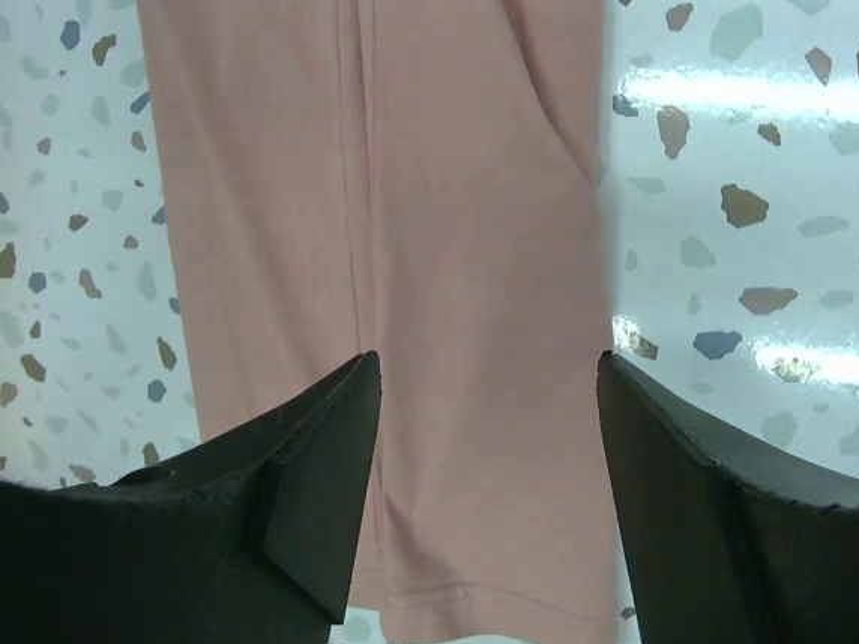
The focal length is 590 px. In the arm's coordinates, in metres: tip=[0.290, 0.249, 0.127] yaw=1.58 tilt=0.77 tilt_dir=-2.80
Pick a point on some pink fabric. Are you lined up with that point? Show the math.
Pink fabric: at (376, 93)
Going straight down, the gripper lands at: (569, 299)
Offset right in the image ≈ -0.087 m
Offset up in the image ≈ 0.090 m
Image right, in the arm's axes = (cos(yaw), sin(yaw)) = (cos(1.58), sin(1.58)) = (-0.009, 1.000)
Image up, in the arm's axes = (-sin(yaw), cos(yaw)) = (-1.000, -0.009)
Move = offset right × image right + offset up × image up = -0.087 × (-0.009, 1.000) + 0.090 × (-1.000, -0.009) = (-0.089, -0.088) m
Target = tip + move = (0.290, 0.249) + (-0.089, -0.088) = (0.201, 0.161) m
Length of the move = √((-0.089)² + (-0.088)²) = 0.125 m
Lined up (within 0.02 m)? 0.125 ≥ 0.02, so no
